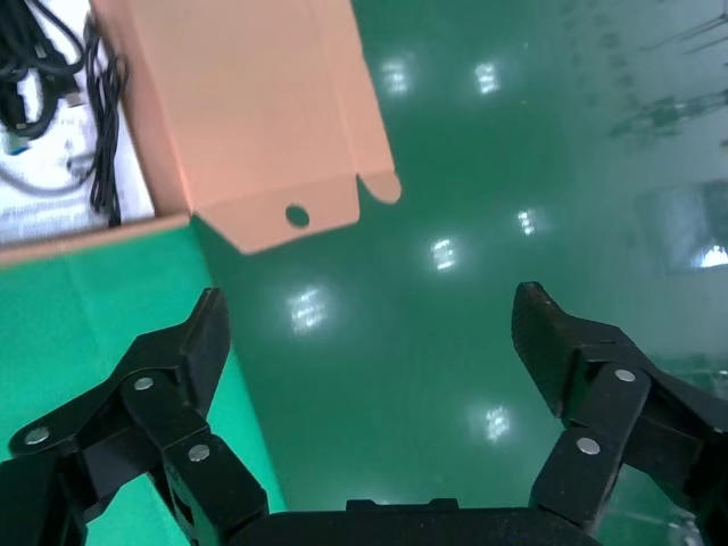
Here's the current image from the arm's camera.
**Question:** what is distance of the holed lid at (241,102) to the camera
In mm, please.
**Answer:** 417 millimetres

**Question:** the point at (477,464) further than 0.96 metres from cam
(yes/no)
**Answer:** no

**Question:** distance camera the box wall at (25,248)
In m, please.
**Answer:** 0.318 metres

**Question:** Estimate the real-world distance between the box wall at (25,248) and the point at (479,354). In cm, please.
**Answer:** 50.8 centimetres

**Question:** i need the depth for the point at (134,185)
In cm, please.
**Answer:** 38.5 centimetres

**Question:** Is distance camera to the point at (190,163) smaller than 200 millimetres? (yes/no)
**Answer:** no

